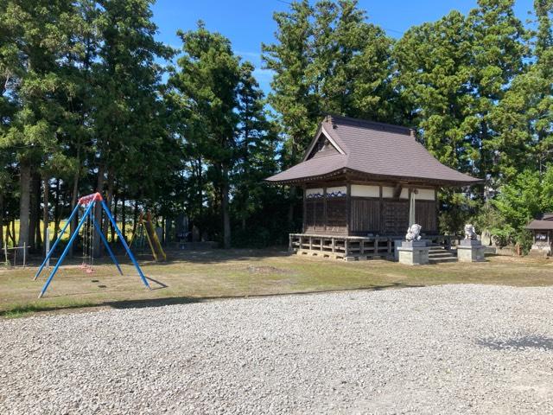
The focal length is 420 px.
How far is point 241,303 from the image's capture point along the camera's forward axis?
732cm

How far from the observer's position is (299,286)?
955cm

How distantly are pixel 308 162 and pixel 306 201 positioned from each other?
1.80 meters

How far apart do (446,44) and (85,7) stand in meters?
18.4

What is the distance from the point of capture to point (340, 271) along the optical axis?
1238cm

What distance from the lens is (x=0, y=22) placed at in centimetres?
1305

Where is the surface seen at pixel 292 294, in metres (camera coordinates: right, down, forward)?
(0.32, 1.76, 8.52)

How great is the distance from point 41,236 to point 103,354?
19.0 meters

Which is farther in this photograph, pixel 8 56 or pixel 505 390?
pixel 8 56

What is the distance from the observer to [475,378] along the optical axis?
4.01 metres

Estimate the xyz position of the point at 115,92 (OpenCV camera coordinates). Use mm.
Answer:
(-5756, -4121, 15047)

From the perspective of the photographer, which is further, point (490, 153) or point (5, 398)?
point (490, 153)

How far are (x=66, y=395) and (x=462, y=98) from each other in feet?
77.2

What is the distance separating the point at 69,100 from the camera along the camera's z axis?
48.4ft

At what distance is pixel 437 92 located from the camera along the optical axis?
74.6ft

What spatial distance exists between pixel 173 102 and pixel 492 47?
54.6 feet

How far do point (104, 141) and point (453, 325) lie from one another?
45.1 feet

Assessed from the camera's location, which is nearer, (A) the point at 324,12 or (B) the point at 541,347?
(B) the point at 541,347

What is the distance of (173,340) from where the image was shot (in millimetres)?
5035

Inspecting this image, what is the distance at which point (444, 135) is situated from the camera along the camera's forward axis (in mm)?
22734

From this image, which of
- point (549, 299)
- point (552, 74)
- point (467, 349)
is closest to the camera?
point (467, 349)

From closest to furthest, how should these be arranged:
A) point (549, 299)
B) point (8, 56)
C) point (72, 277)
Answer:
point (549, 299)
point (72, 277)
point (8, 56)

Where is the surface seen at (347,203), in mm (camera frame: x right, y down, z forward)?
(2779, -152, 16422)
